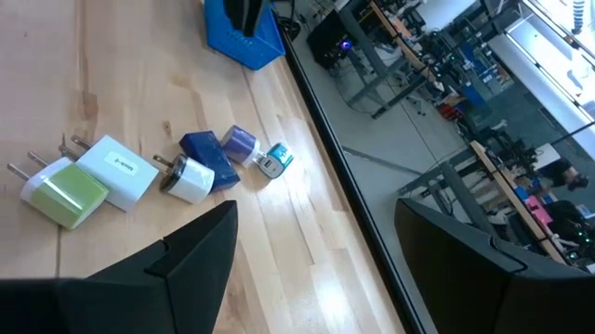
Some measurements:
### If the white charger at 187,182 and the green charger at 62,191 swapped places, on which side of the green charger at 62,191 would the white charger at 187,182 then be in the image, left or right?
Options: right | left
left

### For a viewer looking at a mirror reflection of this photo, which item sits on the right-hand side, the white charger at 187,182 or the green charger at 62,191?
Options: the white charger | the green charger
the green charger

